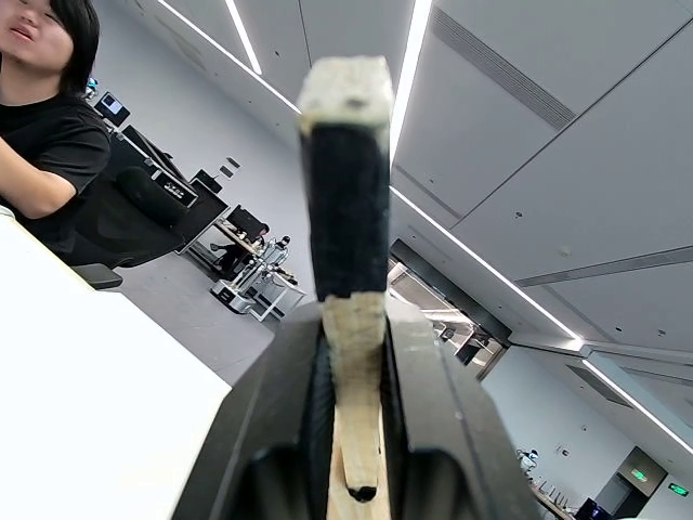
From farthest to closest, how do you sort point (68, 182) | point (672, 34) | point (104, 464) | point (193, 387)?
1. point (672, 34)
2. point (68, 182)
3. point (193, 387)
4. point (104, 464)

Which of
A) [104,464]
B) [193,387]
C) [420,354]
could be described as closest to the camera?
[420,354]

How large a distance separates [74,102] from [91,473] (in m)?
0.965

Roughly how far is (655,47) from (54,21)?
2127 mm

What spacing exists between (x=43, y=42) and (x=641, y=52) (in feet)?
7.080

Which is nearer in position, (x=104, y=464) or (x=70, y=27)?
(x=104, y=464)

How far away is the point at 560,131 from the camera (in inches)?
79.08

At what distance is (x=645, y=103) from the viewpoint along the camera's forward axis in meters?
1.569

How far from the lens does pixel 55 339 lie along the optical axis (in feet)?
1.492

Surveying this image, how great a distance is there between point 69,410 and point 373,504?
0.437 meters

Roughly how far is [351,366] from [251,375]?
0.022 metres

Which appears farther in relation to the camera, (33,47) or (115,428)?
(33,47)

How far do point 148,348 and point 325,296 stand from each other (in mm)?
663

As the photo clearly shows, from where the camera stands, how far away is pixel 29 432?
0.318 meters

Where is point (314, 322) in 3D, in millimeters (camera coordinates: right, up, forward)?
(-9, -9, 75)

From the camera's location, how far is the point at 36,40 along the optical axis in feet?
2.433

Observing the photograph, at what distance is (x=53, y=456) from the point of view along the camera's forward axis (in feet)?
1.037

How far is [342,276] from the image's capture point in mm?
62

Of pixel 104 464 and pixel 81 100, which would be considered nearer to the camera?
pixel 104 464

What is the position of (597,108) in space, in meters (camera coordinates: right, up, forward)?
(1.310, 0.928, 1.759)

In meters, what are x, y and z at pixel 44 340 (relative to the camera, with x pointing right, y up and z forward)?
(-0.414, -0.079, 0.438)

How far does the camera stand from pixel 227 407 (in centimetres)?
6.2

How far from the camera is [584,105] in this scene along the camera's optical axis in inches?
70.31
